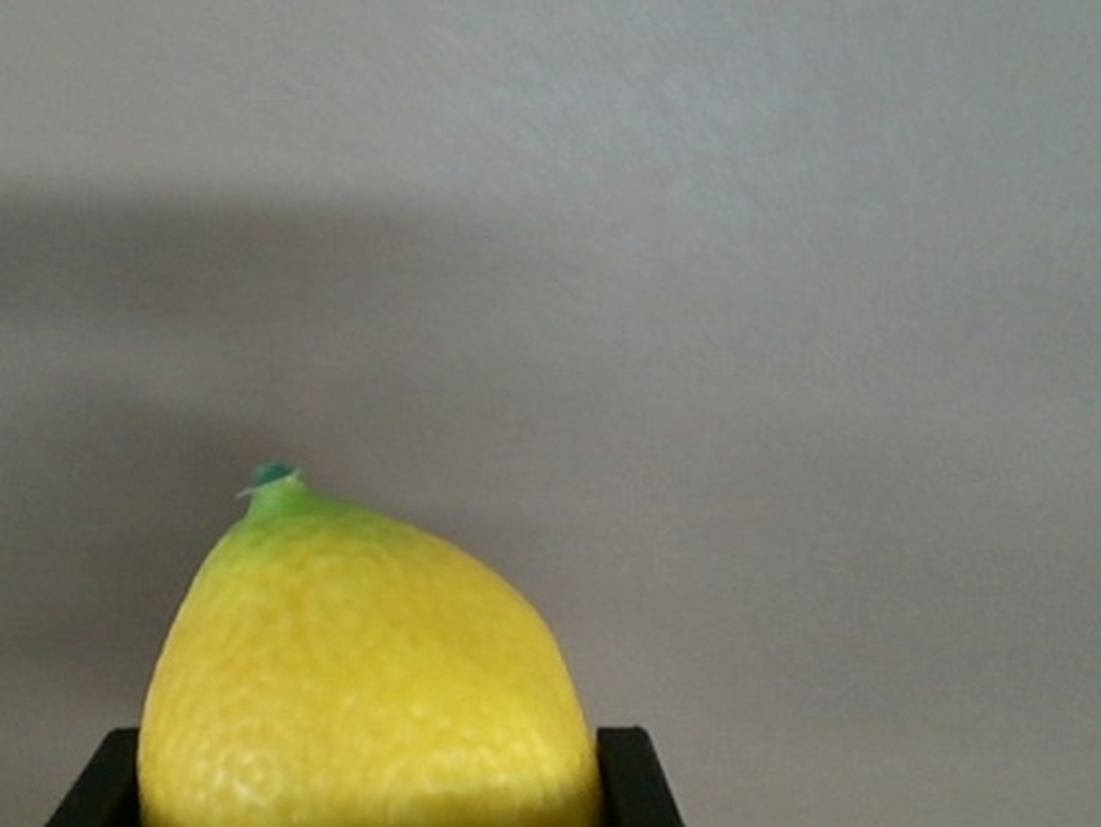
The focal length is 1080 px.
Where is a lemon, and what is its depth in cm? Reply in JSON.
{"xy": [367, 761], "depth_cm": 12.0}
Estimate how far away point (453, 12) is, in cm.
25.4
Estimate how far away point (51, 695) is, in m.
0.282
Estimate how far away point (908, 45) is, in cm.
25.8
